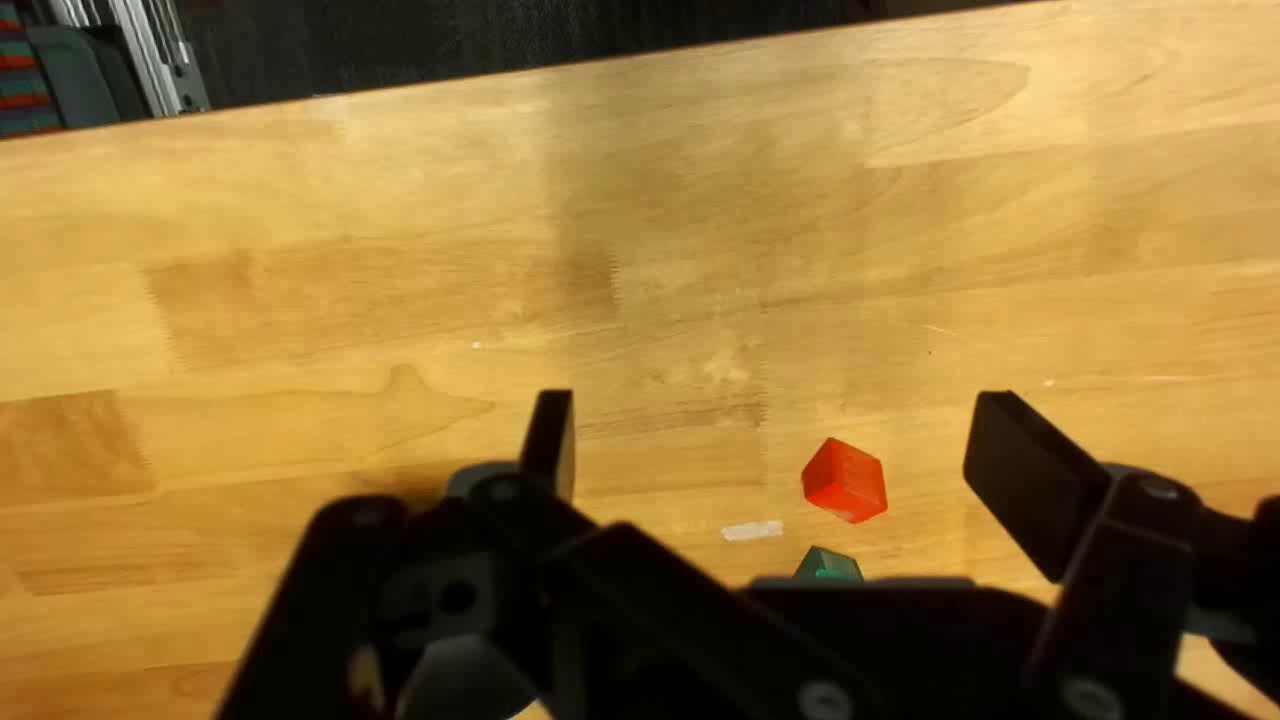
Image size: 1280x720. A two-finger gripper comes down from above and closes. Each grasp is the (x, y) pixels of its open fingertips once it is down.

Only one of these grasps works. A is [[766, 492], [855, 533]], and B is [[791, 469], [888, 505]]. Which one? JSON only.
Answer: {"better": "B", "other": "misses"}

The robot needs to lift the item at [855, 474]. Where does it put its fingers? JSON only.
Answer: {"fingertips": [[793, 446], [892, 514]]}

